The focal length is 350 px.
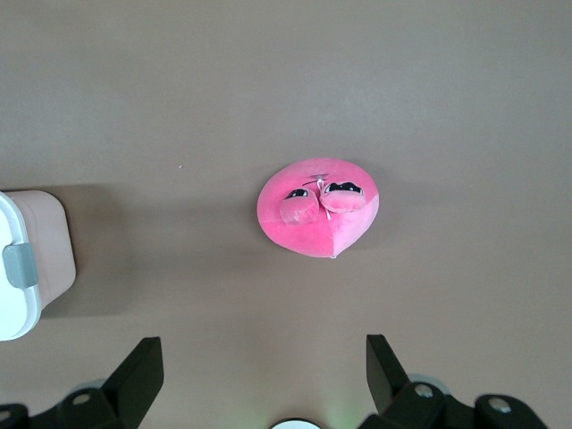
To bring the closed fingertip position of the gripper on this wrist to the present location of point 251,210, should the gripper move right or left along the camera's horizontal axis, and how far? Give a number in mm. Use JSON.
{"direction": "left", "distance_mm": 55}

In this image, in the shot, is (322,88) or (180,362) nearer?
(322,88)

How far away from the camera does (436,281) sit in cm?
63.7

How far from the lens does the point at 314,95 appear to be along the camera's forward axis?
22.90 inches

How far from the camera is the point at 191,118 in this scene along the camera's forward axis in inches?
23.50

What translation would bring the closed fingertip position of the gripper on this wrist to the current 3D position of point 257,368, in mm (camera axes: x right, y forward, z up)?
(-49, 523, -245)

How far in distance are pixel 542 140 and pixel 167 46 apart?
652 mm

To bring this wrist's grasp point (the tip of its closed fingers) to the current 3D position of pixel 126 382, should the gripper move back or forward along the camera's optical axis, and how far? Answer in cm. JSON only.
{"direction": "back", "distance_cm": 4.9}

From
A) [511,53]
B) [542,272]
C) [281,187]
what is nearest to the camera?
[281,187]

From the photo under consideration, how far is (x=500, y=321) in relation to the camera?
25.46 inches

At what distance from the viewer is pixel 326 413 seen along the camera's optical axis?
2.298ft

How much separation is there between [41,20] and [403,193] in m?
0.680

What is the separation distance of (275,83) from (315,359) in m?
0.520

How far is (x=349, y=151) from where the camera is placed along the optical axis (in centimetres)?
59.8

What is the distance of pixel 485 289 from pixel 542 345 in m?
0.163

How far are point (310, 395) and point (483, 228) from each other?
464mm

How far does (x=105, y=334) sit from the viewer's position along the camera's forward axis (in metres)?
0.685

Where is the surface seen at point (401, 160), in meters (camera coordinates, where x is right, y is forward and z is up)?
(0.196, 0.597, 0.096)

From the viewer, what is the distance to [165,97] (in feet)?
1.941

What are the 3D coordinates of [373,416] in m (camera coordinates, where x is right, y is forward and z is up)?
(0.021, 0.085, -0.050)

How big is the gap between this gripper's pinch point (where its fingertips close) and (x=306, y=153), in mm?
471

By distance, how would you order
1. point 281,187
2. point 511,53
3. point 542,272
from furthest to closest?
point 542,272 → point 511,53 → point 281,187

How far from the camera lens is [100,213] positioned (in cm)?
63.6

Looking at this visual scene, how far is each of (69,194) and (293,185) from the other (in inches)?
17.03

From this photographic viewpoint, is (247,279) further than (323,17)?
Yes

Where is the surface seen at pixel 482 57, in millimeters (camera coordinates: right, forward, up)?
(317, 559, 259)

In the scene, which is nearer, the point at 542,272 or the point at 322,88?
the point at 322,88
